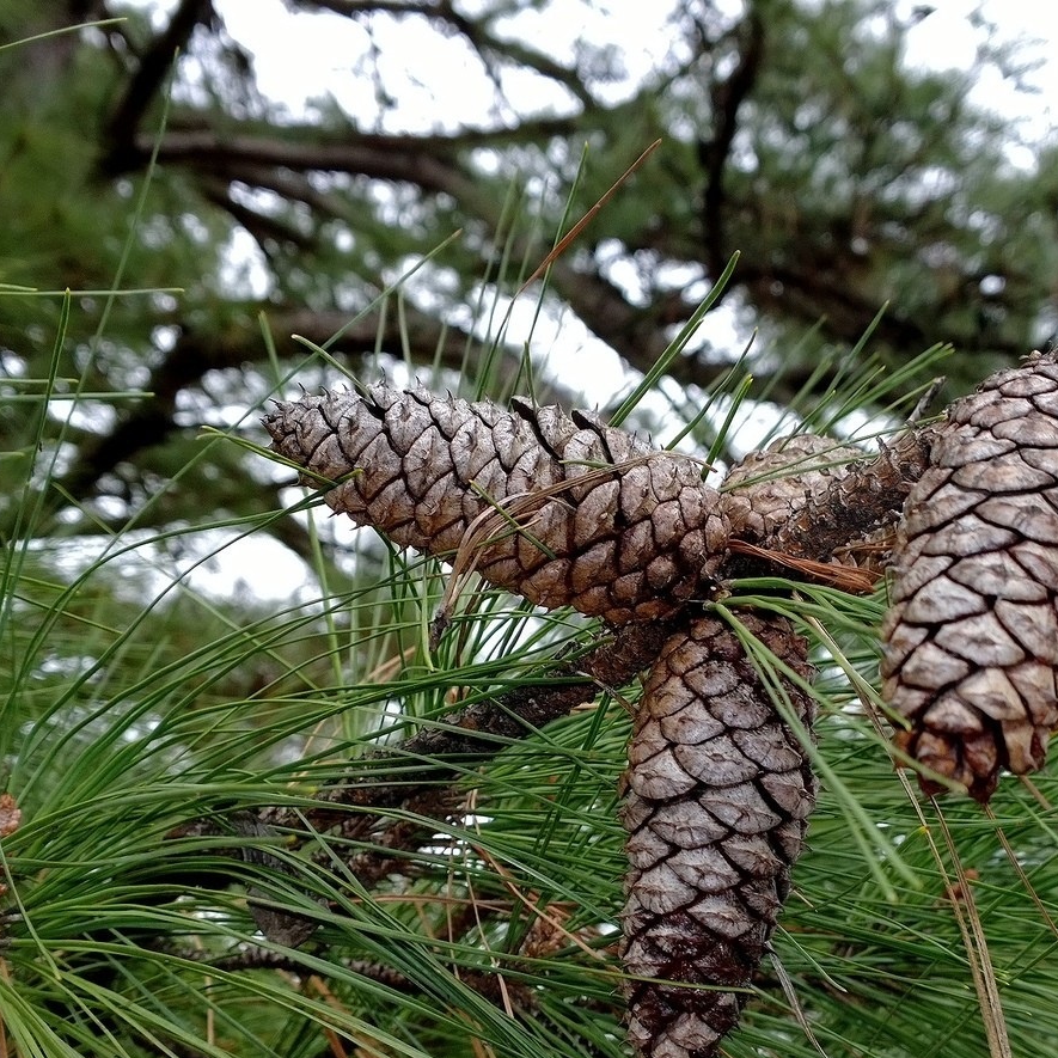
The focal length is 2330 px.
distance camera the brown pine cone seen at (707, 833)
Measure in millimetres. Format: JSON
=> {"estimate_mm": 480}
what depth is the pine cone seen at (515, 494) at
Measure in millimetres. Format: JSON
=> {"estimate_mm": 489}
Camera distance of the spot at pixel (650, 873) (millimetres)? Format: JSON
=> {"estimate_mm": 481}
I'm checking: the spot at pixel (746, 851) further than 240 mm from the camera? Format: JSON
=> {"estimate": true}
